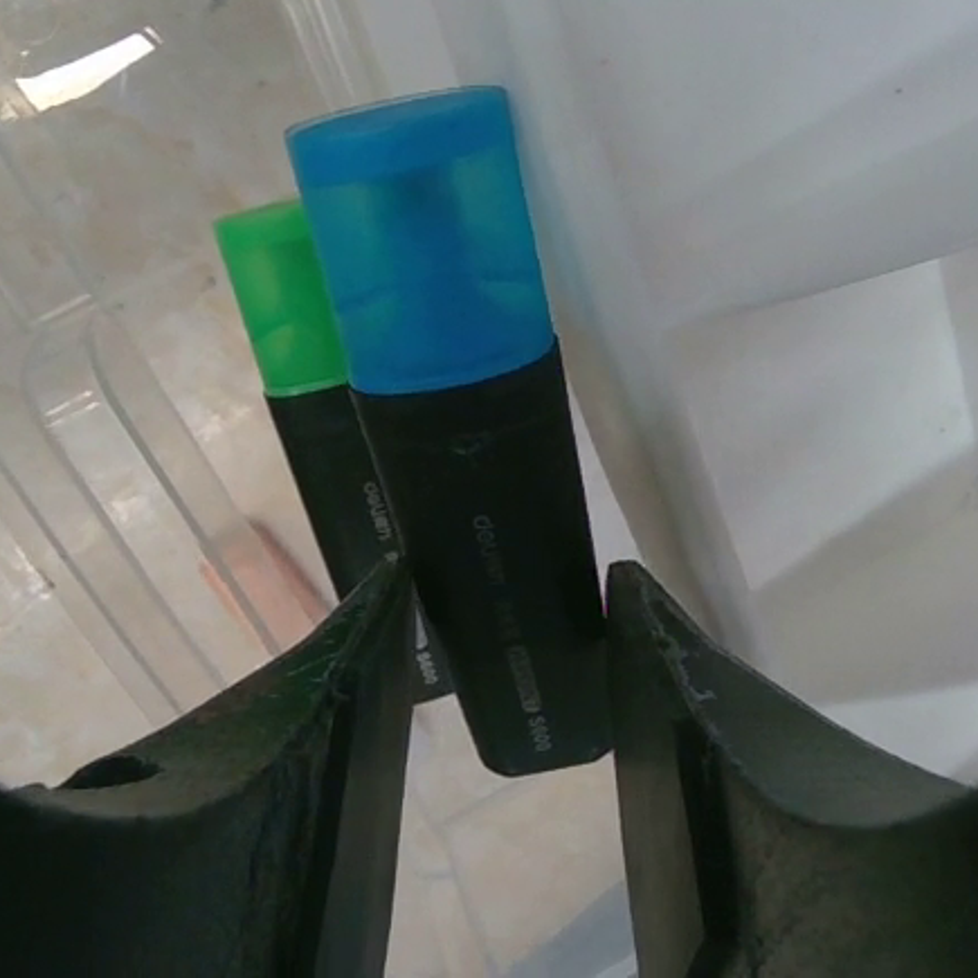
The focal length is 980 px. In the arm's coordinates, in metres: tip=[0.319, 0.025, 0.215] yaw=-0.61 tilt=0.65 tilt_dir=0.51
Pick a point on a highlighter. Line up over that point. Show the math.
Highlighter: at (401, 163)
Where the gripper would land: (512, 579)
Gap right in the picture ≈ -0.019 m
Gap up in the picture ≈ 0.061 m
Picture right, in the arm's axes = (cos(yaw), sin(yaw)) = (cos(-0.61), sin(-0.61)) = (0.820, -0.573)
Picture up, in the arm's axes = (-sin(yaw), cos(yaw)) = (0.573, 0.820)
Move = gap right × picture right + gap up × picture up = -0.019 × (0.820, -0.573) + 0.061 × (0.573, 0.820) = (0.019, 0.061) m
Target = tip + move = (0.319, 0.025) + (0.019, 0.061) = (0.338, 0.086) m
Distance to move = √(0.019² + 0.061²) = 0.064 m
Already lined up (within 0.02 m)? 0.064 ≥ 0.02, so no
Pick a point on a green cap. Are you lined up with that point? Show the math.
Green cap: at (268, 257)
Where the gripper would land: (512, 579)
Gap right in the picture ≈ -0.030 m
Gap up in the picture ≈ 0.045 m
Picture right, in the arm's axes = (cos(yaw), sin(yaw)) = (cos(-0.61), sin(-0.61)) = (0.820, -0.573)
Picture up, in the arm's axes = (-sin(yaw), cos(yaw)) = (0.573, 0.820)
Move = gap right × picture right + gap up × picture up = -0.030 × (0.820, -0.573) + 0.045 × (0.573, 0.820) = (0.001, 0.054) m
Target = tip + move = (0.319, 0.025) + (0.001, 0.054) = (0.320, 0.079) m
Distance to move = √(0.001² + 0.054²) = 0.054 m
Lined up (within 0.02 m)? 0.054 ≥ 0.02, so no
